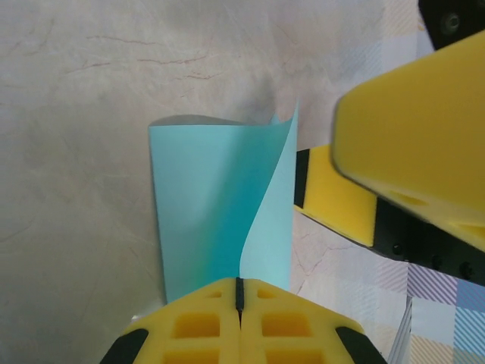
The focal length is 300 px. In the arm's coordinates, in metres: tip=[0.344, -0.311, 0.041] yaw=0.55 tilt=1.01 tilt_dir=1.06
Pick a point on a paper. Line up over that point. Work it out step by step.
Paper: pixel (224, 177)
Spot straight below the gripper: (196, 283)
Offset right in the picture ≈ 0.014 m
Offset up in the picture ≈ 0.037 m
Picture right, in the arm's axes = (cos(yaw), sin(yaw)) = (cos(0.55), sin(0.55)) = (0.853, 0.523)
Picture up, in the arm's axes = (-sin(yaw), cos(yaw)) = (-0.523, 0.853)
Move = offset right · picture right + offset up · picture up = 0.014 · (0.853, 0.523) + 0.037 · (-0.523, 0.853) = (-0.007, 0.039) m
Target = tip + move = (0.344, -0.311) + (-0.007, 0.039) = (0.337, -0.272) m
Length of the move = √((-0.007)² + 0.039²) = 0.040 m
Lined up to begin with (within 0.02 m)? 0.040 ≥ 0.02, so no
